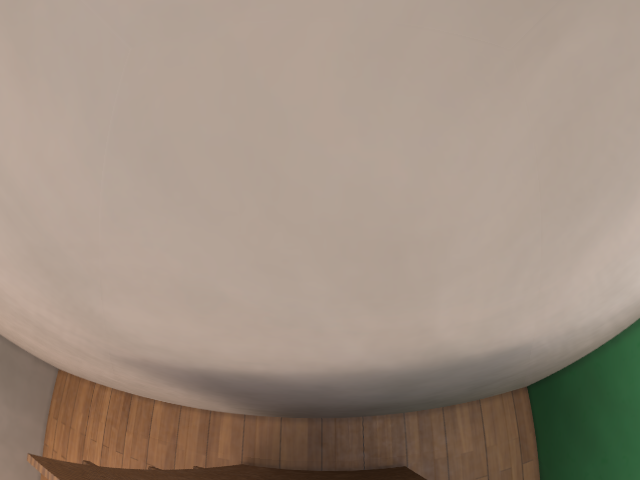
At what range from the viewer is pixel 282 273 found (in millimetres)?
215

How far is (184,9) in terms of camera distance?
0.076 m

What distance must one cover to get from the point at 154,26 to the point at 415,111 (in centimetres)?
12.1

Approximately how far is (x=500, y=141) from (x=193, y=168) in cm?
16.5

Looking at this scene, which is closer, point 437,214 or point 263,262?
point 437,214

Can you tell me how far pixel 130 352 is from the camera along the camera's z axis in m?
0.469

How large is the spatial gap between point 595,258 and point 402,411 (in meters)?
1.402

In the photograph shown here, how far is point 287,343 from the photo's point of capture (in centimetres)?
34.0

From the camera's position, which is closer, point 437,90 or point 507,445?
point 437,90

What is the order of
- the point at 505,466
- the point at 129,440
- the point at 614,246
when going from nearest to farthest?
the point at 614,246
the point at 505,466
the point at 129,440

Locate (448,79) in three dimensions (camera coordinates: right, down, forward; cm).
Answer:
(5.6, -7.0, 10.0)

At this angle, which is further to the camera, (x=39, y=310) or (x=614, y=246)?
(x=39, y=310)

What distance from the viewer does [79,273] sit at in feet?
0.752

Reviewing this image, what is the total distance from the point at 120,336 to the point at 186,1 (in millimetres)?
504

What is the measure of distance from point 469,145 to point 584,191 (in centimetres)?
11.9

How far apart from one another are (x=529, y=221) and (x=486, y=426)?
1730 millimetres

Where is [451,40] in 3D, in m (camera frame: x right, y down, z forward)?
(0.054, -0.082, 0.086)

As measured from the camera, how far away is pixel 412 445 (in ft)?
4.049

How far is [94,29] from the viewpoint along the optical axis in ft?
0.235

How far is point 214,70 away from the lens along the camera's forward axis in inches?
3.89

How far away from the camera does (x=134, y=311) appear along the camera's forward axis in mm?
291

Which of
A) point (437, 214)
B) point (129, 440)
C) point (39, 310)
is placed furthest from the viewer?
point (129, 440)

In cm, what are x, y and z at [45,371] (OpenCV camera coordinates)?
(-256.8, 123.0, 152.3)
